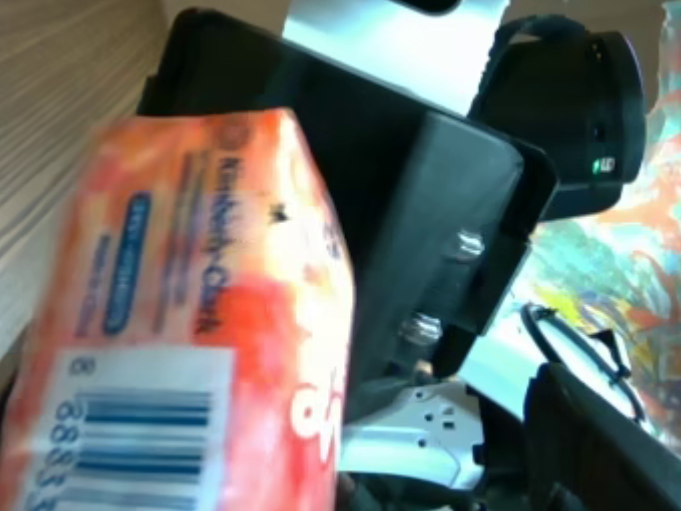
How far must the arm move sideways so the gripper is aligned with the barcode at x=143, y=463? left: 1.5 centimetres
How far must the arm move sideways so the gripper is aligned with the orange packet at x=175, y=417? left: 1.3 centimetres
